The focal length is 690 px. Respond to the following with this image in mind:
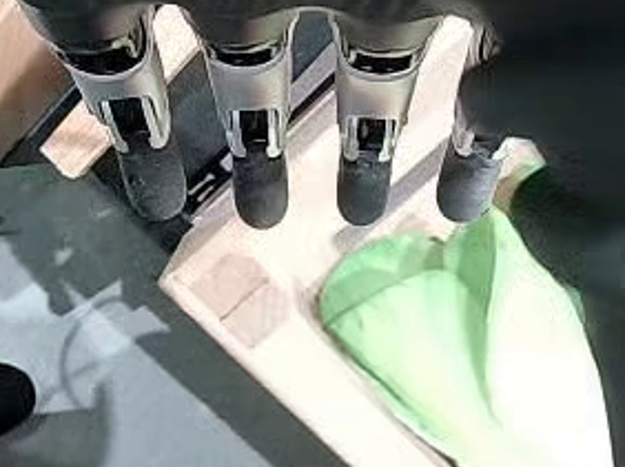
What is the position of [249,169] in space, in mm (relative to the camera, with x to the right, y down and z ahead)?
(-15, -14, 167)

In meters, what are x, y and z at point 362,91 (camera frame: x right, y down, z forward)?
(0.011, -0.029, 0.155)

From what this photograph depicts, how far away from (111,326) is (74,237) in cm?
9.5

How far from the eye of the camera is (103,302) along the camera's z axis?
70.6cm

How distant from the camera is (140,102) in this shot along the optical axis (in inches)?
5.68

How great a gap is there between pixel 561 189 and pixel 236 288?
9.92 inches

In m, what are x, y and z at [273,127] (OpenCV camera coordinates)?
(-0.009, -0.023, 0.161)

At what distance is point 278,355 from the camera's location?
30.9 cm

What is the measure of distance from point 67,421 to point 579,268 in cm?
68.3

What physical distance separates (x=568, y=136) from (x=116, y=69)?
0.094m

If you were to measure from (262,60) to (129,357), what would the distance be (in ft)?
2.008

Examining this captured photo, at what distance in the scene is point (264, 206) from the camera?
176mm

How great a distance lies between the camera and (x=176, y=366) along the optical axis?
0.728 metres

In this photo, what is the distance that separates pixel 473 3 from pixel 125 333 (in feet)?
2.257

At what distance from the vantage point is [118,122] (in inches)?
5.88

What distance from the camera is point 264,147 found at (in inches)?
6.41

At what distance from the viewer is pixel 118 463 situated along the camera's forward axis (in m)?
0.680

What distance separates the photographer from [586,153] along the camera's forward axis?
0.060 meters
